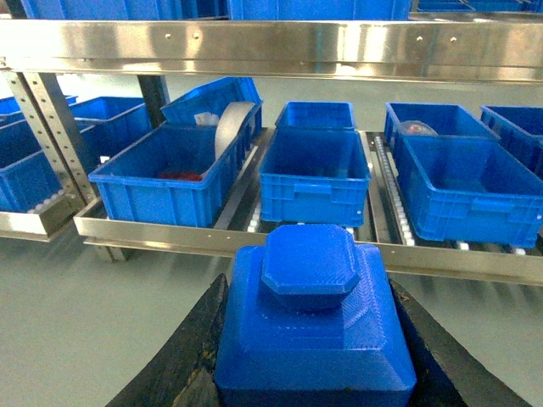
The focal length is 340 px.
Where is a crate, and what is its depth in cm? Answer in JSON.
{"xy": [321, 192], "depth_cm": 99.5}
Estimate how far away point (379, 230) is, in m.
1.02
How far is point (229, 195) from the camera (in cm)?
122.7
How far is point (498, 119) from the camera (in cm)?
150.7
